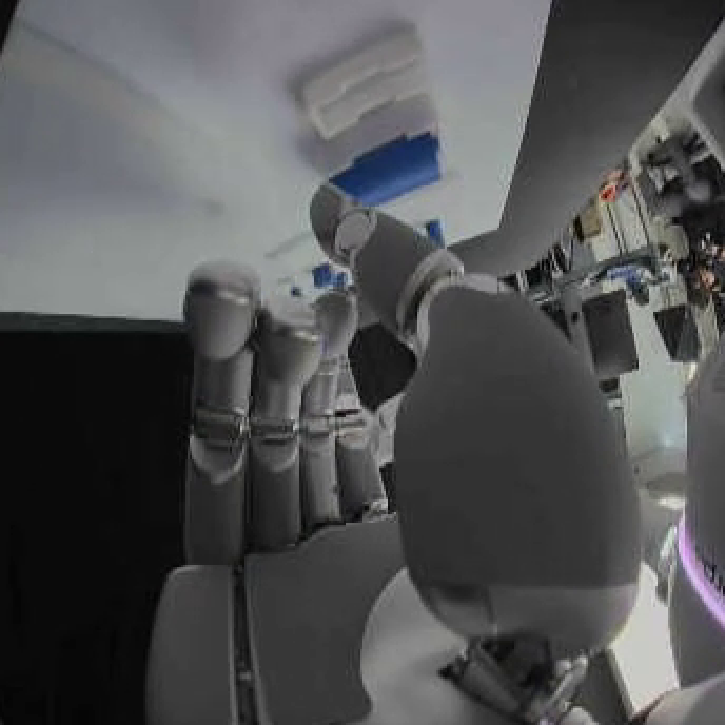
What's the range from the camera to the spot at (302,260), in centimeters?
27.1

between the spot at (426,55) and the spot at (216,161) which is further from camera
spot at (216,161)

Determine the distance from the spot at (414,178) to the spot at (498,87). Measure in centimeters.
6.8

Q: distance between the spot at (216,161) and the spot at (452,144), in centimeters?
14.5

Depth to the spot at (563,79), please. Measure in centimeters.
10.9

